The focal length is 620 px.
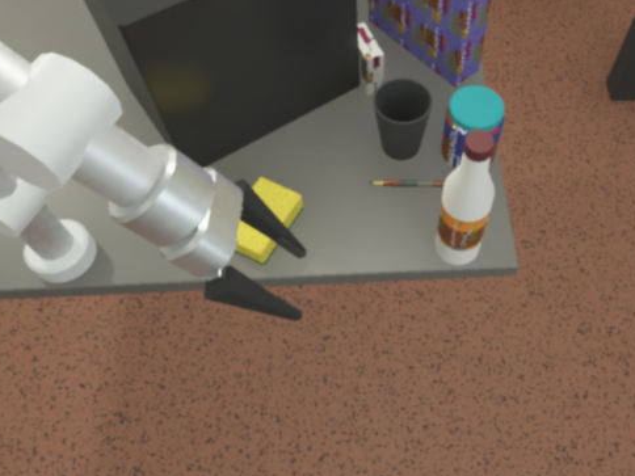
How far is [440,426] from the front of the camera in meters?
1.62

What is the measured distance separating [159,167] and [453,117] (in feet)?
1.55

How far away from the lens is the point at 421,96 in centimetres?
85.3

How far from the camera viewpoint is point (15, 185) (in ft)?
2.38

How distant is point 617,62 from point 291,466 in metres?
1.65

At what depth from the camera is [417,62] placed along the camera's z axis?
996 mm

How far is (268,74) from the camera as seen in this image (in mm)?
850

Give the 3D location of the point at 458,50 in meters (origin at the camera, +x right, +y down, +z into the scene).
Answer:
(0.210, -0.280, 0.896)

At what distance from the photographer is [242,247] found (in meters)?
0.82

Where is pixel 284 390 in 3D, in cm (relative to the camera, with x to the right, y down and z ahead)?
(-8.5, 40.5, 171.3)

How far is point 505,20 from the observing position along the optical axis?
2317 mm

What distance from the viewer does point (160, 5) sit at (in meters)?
0.69

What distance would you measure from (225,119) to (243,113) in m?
0.03
